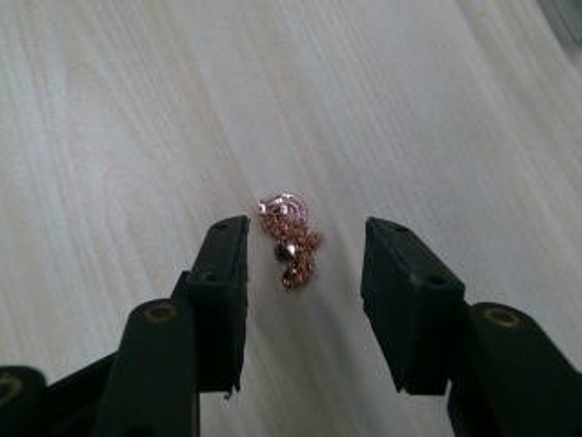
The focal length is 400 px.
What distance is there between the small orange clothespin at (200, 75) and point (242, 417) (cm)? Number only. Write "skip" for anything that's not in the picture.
skip
what depth is point (455, 310) at
[cm] Number only.
7.1
Point to the table. Write "skip" for anything that's not in the picture.
(64, 137)
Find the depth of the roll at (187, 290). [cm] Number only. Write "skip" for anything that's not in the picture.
skip
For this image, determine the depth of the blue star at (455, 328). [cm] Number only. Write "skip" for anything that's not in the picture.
skip
Need depth of point (351, 35) from the camera. [cm] Number only.
13.1
